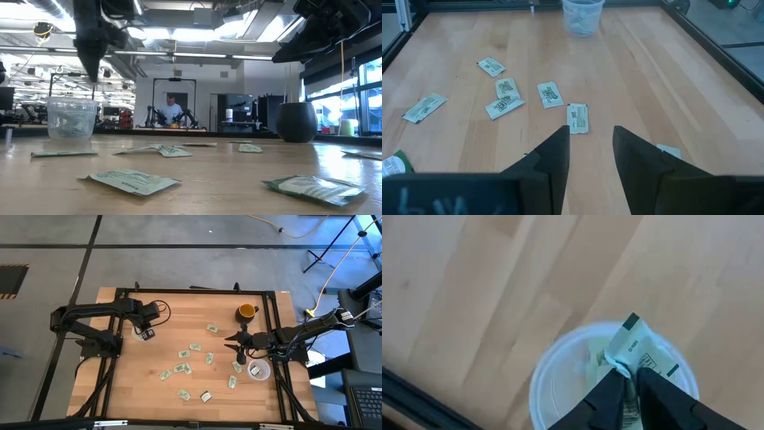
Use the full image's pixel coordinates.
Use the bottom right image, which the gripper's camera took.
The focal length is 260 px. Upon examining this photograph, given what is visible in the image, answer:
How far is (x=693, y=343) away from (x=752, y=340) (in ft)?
0.164

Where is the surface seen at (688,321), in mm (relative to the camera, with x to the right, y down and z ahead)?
(102, -1, 219)

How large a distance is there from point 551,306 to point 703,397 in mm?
165

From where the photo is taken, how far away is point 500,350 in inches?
10.33

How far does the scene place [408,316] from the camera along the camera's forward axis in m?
0.280

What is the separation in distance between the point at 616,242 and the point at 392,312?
238mm

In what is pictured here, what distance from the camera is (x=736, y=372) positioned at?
0.703 feet

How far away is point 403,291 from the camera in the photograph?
27.7cm

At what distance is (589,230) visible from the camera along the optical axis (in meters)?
0.228

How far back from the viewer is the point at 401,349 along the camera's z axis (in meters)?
0.287

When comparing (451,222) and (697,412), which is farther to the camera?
(451,222)

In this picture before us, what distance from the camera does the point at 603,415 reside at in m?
0.064

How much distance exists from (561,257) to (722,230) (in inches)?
5.43

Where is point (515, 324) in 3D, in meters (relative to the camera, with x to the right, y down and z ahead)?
(-0.054, 0.002, 0.255)

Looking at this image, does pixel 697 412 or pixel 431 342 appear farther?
pixel 431 342

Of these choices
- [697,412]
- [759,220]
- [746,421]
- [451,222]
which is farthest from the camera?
[451,222]

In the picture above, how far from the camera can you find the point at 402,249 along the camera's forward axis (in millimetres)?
271
